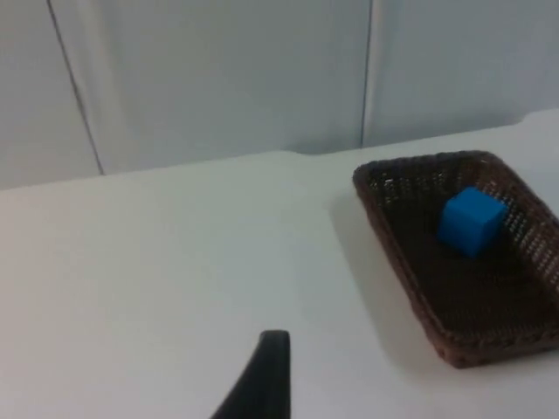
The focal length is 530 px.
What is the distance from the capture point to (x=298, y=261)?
0.63 metres

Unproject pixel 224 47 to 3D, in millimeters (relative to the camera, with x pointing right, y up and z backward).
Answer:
(-76, 221, -693)

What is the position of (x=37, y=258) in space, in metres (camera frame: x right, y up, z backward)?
(-0.291, -0.047, -0.641)

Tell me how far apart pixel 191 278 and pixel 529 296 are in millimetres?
364

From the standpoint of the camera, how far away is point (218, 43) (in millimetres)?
688

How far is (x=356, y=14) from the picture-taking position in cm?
71.2

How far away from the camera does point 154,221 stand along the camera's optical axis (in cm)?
69.2

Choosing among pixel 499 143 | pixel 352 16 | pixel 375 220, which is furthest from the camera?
pixel 499 143

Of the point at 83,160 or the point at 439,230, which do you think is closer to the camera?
the point at 439,230

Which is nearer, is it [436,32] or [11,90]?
[11,90]

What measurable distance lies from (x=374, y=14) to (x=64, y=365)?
56.6 centimetres

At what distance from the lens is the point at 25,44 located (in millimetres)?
630

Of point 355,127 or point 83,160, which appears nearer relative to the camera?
point 83,160

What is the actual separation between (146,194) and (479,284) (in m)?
0.44

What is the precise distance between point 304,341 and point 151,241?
0.24m

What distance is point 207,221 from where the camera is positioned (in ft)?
2.26

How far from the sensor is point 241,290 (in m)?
0.59

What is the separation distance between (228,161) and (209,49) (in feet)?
0.57

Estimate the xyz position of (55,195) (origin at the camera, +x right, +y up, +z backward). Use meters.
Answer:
(-0.312, 0.032, -0.741)

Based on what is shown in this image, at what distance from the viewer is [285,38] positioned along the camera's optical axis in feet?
2.32

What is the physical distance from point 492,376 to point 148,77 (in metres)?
0.53

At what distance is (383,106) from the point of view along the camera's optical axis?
2.677 ft

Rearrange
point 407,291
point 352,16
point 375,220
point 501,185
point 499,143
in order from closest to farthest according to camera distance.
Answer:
1. point 407,291
2. point 375,220
3. point 501,185
4. point 352,16
5. point 499,143
